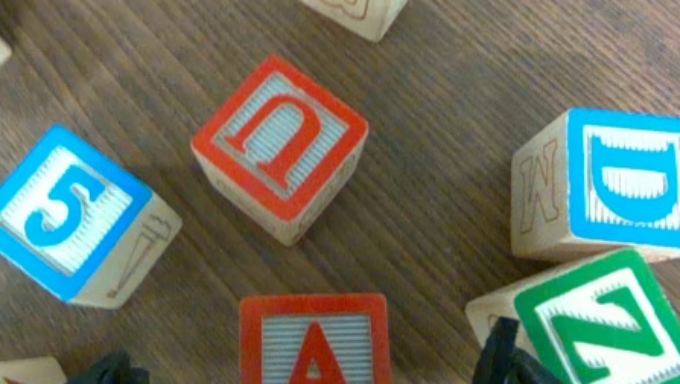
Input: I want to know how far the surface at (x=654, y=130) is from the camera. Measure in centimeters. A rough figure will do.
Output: About 12 centimeters.
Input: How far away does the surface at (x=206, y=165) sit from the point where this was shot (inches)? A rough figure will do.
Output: About 4 inches.
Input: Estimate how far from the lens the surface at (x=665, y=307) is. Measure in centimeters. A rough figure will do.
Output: About 10 centimeters.
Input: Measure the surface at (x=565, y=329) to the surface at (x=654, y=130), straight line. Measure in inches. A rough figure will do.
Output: About 2 inches.
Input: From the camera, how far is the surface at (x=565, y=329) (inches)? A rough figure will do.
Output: About 4 inches.
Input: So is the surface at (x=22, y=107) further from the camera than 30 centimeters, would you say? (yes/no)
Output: No.
